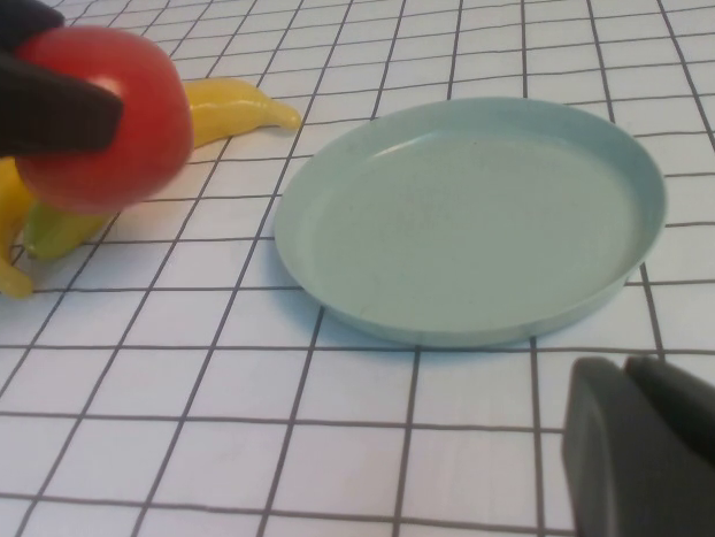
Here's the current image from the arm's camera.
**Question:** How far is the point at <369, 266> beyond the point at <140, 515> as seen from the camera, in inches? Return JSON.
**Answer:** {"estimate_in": 3.2}

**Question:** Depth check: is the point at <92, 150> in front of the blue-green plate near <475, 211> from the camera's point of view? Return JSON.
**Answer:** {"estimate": true}

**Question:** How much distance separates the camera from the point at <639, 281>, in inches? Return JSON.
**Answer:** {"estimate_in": 12.4}

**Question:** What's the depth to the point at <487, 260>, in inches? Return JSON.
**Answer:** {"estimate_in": 13.3}

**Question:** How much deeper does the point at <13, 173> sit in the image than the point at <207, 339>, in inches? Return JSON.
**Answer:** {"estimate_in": 2.6}

